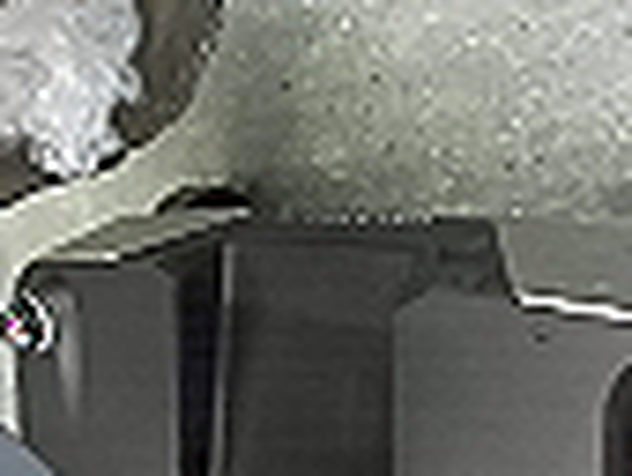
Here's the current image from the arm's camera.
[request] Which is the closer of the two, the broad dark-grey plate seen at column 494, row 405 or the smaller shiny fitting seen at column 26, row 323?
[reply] the broad dark-grey plate
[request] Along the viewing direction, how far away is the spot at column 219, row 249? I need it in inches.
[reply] about 21.4 inches
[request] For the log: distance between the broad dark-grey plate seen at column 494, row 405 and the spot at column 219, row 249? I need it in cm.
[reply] about 27.0 centimeters
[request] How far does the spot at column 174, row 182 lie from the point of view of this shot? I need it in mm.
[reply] about 896 millimeters
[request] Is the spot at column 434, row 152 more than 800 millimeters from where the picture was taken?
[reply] no
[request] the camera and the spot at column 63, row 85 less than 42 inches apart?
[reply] yes
